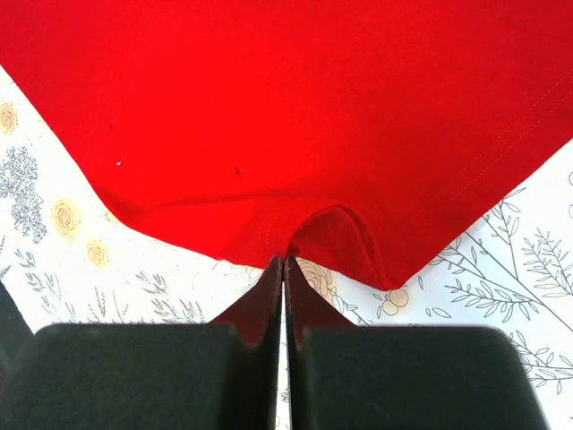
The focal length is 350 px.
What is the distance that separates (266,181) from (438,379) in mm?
182

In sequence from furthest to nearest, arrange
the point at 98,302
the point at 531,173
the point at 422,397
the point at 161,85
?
the point at 98,302
the point at 161,85
the point at 531,173
the point at 422,397

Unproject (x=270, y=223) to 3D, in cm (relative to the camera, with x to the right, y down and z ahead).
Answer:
(-0.9, 0.3, 20.5)

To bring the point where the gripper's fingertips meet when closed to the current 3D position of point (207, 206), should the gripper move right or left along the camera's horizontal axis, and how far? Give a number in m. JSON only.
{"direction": "left", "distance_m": 0.049}

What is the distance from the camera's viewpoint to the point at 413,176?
17.7cm

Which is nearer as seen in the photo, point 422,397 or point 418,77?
point 422,397

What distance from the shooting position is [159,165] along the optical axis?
235mm

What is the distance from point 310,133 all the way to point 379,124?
0.037 metres

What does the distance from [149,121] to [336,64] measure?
129mm

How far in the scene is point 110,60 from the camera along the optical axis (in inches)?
9.60

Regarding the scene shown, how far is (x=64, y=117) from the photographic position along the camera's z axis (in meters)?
0.267

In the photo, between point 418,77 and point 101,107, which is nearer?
point 418,77

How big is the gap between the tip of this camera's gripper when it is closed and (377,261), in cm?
6.0

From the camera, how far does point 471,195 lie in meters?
0.168

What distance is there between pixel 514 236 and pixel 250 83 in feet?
0.527

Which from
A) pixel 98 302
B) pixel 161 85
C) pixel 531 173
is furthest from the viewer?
pixel 98 302

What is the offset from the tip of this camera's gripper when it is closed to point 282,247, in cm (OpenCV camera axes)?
(-0.1, -0.3, 4.8)

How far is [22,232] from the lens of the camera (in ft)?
0.992

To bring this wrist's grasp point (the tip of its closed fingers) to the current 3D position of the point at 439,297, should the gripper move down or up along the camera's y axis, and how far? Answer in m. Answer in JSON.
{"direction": "down", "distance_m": 0.021}

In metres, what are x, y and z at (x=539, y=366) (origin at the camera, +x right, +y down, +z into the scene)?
(0.120, 0.070, 0.165)

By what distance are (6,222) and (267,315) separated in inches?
13.10

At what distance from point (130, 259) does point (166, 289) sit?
3.8 cm

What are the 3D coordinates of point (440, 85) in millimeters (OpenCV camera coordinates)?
(74, -64, 168)

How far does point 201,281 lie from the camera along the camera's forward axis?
0.771 feet

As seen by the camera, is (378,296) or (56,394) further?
(378,296)

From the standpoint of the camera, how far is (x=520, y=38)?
0.506ft

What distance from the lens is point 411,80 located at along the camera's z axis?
17.3cm
